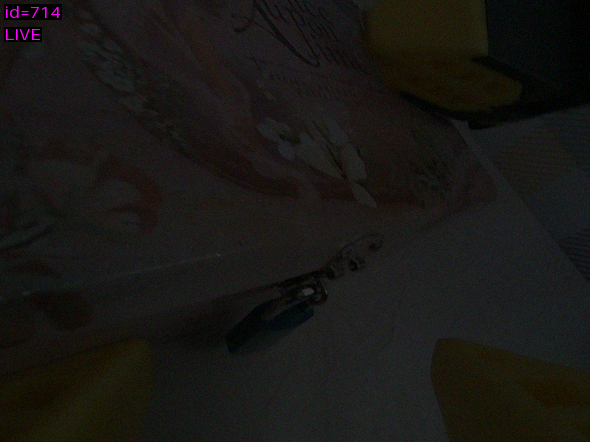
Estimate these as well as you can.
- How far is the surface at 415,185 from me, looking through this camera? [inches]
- Approximately 4.7in.
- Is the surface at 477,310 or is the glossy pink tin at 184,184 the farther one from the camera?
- The surface at 477,310.
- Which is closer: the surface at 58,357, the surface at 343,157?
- The surface at 58,357.
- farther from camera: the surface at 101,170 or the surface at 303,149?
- The surface at 303,149.
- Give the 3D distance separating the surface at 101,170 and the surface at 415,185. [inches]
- Approximately 3.8in.
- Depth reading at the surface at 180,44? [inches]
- Approximately 3.2in.
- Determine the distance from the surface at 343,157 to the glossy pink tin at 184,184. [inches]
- Approximately 2.1in.
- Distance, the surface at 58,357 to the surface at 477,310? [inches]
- Approximately 11.4in.
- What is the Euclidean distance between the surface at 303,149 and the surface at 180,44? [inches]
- Approximately 1.5in.
